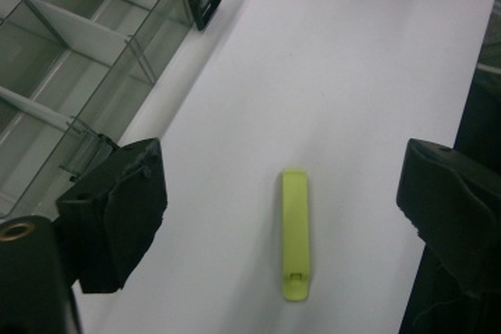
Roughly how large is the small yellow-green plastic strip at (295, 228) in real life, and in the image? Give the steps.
Actual size ≈ 6.8 cm
Edge pixels: (294, 168), (297, 301)
Apparent size = √((297 - 294)² + (301 - 168)²) = 133 px
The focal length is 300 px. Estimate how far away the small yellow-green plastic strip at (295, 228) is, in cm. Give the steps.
Depth = focal length · actual size / apparent size = 300 · 6.8 / 133 = 15.3 cm
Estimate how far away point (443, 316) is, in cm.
15.3
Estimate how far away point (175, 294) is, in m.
0.15
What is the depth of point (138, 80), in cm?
16.7
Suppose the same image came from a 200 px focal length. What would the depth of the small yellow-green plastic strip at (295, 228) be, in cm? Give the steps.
Depth = focal length · actual size / apparent size = 200 · 6.8 / 133 = 10.2 cm
